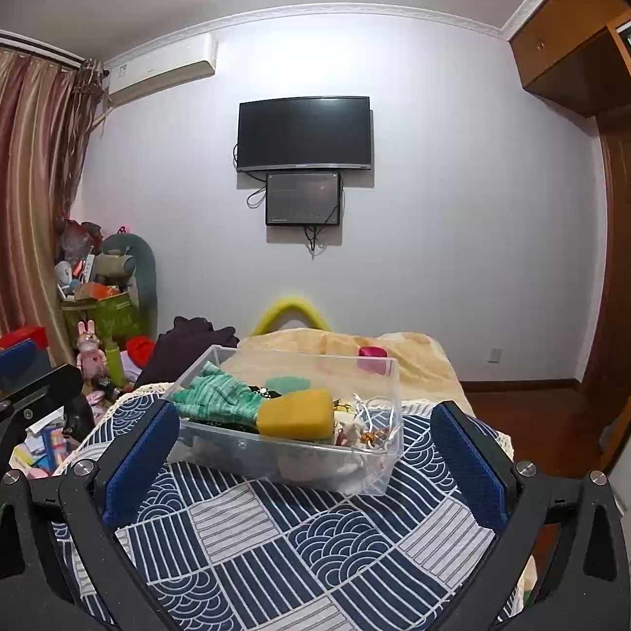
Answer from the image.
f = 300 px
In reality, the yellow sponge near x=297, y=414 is 42 millimeters wide.
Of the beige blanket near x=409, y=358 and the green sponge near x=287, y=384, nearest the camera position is the green sponge.
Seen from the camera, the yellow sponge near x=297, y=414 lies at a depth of 245 millimeters.
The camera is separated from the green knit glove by 292 millimeters.
